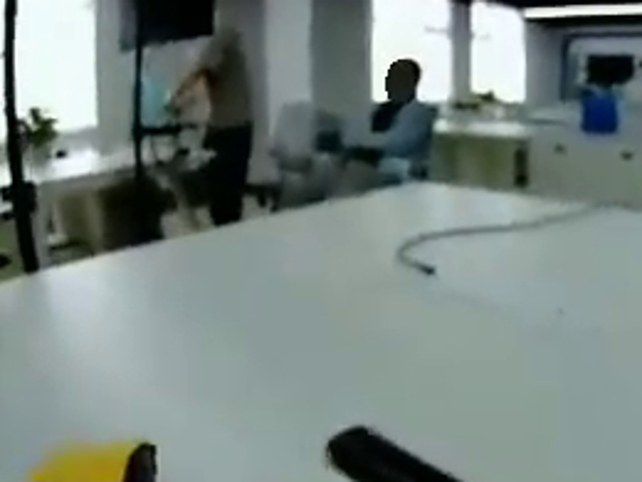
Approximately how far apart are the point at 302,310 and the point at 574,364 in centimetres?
30.3

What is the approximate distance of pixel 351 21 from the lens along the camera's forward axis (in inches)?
153.05

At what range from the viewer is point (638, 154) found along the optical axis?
217.2 centimetres

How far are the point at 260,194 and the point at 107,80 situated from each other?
183.2 centimetres

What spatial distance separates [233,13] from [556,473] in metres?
4.44

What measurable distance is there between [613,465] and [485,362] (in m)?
0.17

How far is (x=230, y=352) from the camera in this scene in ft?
1.67

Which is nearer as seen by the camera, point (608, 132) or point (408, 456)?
point (408, 456)

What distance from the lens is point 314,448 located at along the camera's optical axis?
0.35m

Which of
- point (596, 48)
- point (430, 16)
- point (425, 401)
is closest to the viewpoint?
point (425, 401)

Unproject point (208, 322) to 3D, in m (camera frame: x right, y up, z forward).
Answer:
(-0.129, -0.091, 0.578)

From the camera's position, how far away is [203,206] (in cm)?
251.6

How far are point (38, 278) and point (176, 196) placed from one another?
1628mm

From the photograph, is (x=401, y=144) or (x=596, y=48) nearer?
(x=401, y=144)

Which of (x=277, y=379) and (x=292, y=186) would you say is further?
(x=292, y=186)

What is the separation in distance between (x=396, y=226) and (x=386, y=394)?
21.11 inches

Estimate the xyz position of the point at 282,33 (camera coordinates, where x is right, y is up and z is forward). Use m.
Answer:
(-0.358, 1.617, 3.917)

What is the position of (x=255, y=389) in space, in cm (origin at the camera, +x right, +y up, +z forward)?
(-6.0, -12.7, 44.0)

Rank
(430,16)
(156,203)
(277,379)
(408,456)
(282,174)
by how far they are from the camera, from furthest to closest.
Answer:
(430,16)
(282,174)
(156,203)
(277,379)
(408,456)

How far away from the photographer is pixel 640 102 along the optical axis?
9.156ft

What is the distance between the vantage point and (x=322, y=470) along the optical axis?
331 mm

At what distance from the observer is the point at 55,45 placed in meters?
3.38

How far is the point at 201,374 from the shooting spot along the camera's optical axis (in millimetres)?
468
